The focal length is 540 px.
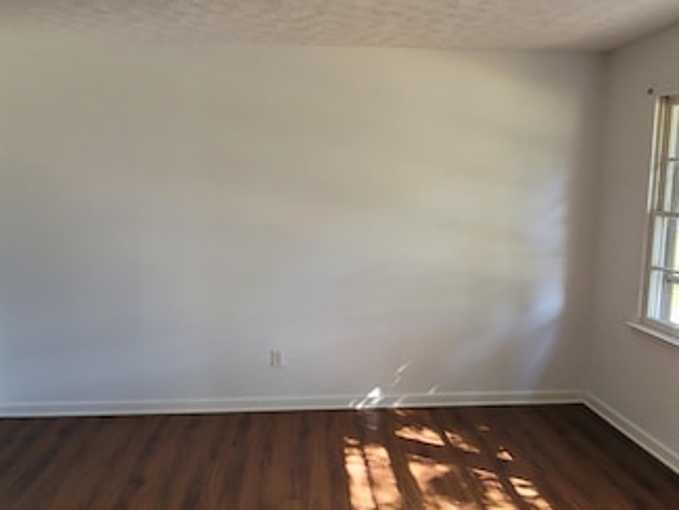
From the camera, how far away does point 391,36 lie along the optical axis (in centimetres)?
319

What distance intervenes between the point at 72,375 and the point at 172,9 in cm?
239

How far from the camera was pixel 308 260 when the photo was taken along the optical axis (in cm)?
359

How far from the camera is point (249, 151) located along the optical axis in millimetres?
3454

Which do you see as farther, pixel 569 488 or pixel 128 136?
pixel 128 136

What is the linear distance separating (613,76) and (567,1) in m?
1.19

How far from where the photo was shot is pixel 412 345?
12.2 feet

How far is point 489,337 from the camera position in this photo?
148 inches

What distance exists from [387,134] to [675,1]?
166 centimetres

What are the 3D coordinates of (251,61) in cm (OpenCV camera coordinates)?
(-55, -121, 339)

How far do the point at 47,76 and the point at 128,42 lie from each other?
0.54 m

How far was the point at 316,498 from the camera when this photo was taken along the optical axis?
103 inches

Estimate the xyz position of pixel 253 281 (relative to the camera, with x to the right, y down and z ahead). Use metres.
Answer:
(-0.57, 0.17, 3.58)

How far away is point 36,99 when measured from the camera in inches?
131

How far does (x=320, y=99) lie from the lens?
3.45m

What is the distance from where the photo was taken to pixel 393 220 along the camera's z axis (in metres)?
3.59

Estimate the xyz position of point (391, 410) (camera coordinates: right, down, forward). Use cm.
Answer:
(36, 108, 370)

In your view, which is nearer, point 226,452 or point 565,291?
point 226,452

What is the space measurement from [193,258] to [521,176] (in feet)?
7.39

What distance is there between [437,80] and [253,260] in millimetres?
1681
